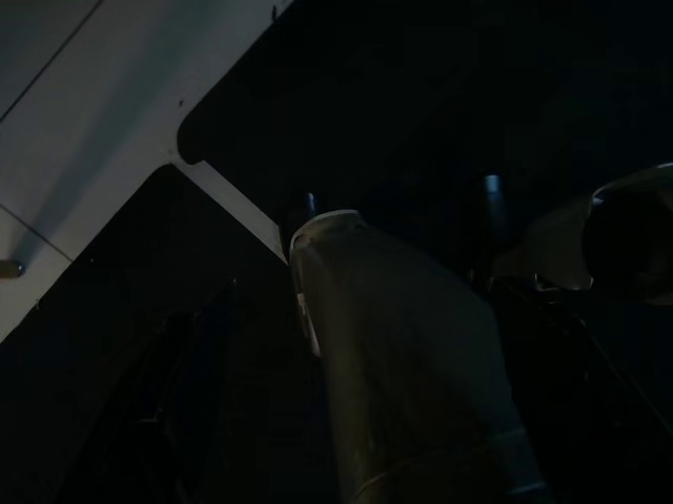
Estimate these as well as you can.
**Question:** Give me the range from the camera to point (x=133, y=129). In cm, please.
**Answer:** 58.0 cm

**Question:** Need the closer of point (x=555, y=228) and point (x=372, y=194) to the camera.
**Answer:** point (x=555, y=228)

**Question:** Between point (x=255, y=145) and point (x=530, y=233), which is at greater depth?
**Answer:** point (x=255, y=145)

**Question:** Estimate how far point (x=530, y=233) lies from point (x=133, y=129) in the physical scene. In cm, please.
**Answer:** 53.0 cm

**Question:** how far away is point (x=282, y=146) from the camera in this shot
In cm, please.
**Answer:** 60.0 cm

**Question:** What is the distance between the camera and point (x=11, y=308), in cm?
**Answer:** 59.8 cm

